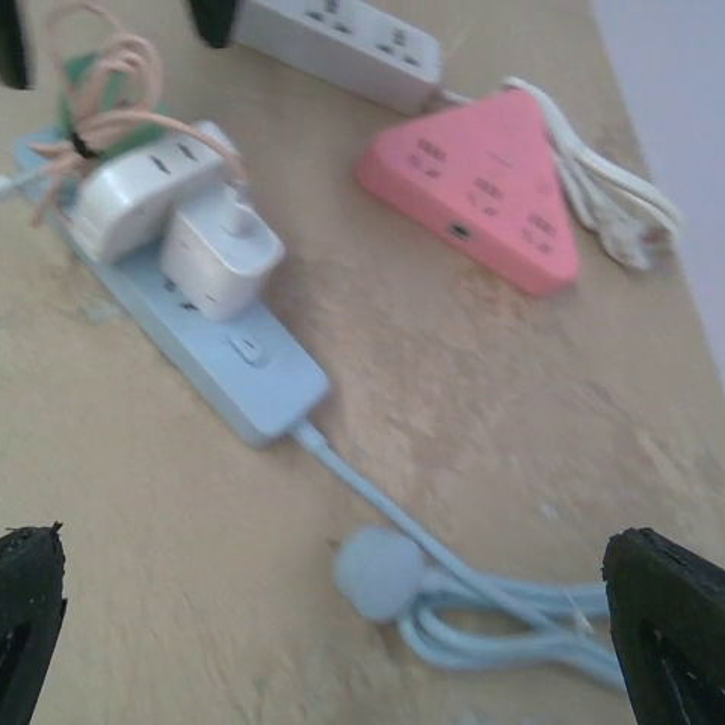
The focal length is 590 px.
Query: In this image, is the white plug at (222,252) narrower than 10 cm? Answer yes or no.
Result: yes
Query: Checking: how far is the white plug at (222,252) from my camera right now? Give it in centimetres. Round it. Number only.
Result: 22
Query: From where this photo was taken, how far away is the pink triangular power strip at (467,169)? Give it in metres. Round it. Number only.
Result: 0.36
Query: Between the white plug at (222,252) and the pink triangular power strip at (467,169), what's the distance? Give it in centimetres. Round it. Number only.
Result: 20
